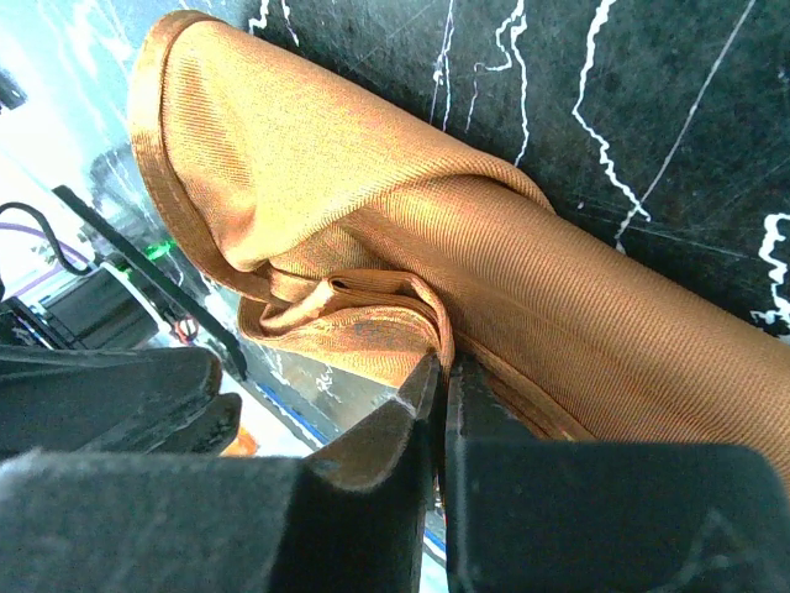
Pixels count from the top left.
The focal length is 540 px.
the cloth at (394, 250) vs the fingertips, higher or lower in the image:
higher
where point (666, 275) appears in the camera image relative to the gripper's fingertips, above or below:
above
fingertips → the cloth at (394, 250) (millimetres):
46
